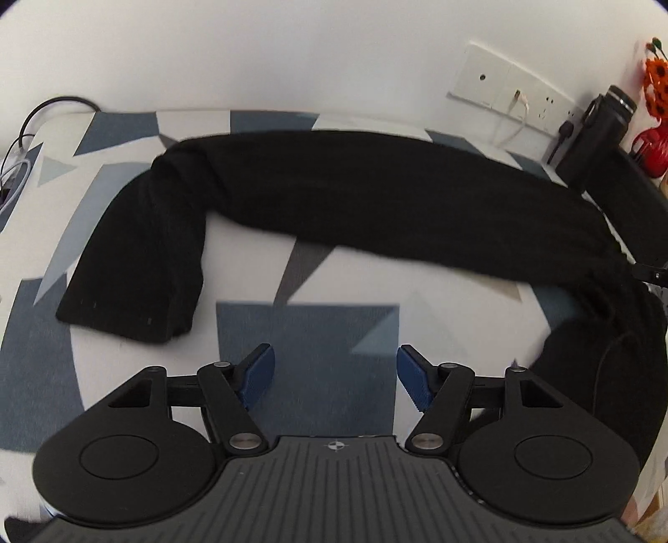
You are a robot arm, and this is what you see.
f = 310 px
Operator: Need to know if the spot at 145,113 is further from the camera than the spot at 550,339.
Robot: Yes.
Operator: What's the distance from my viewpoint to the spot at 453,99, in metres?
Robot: 0.376 metres.
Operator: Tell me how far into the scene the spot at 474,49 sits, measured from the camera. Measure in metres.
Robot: 0.309 metres.
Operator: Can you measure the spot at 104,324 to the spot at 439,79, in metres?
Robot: 0.457 metres.
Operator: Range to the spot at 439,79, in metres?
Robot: 0.347 metres.
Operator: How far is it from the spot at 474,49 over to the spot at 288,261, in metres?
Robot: 0.388 metres.
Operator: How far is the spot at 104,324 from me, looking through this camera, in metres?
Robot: 0.147 metres.
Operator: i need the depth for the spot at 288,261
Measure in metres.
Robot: 0.209 metres.
